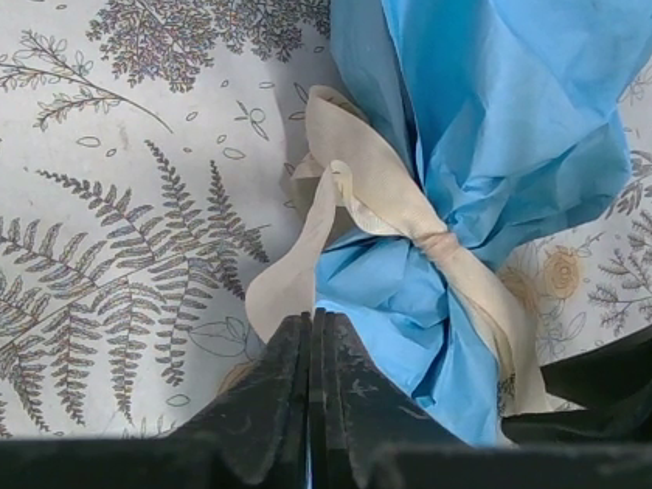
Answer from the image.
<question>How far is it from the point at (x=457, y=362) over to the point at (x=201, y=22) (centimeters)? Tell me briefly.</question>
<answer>Roughly 17.8 centimetres in a straight line.</answer>
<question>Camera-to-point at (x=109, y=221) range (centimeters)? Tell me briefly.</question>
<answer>26.2 centimetres or so.</answer>
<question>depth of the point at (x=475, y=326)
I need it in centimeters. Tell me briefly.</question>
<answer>Estimated at 27.2 centimetres.</answer>
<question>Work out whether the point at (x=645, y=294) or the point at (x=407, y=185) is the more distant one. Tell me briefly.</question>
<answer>The point at (x=645, y=294), I'd say.</answer>
